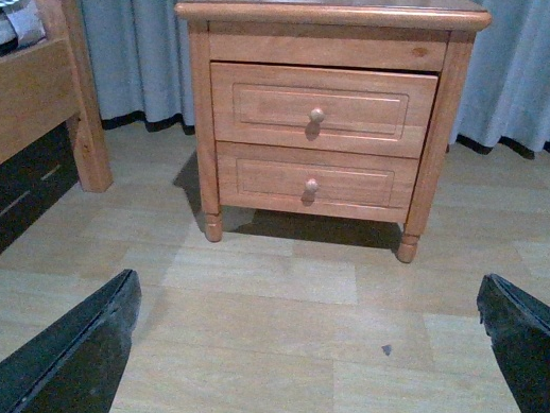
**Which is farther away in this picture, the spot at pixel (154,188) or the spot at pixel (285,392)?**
The spot at pixel (154,188), I'd say.

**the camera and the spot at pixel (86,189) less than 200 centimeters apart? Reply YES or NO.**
YES

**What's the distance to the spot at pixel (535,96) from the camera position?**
118.7 centimeters from the camera.

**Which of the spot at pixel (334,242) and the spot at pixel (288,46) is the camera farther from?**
It would be the spot at pixel (334,242).

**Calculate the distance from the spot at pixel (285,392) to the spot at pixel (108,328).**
Somewhere around 60.4 centimeters.

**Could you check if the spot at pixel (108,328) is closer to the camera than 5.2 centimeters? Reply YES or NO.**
NO

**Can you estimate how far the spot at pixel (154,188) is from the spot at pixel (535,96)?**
That's roughly 108.7 centimeters.

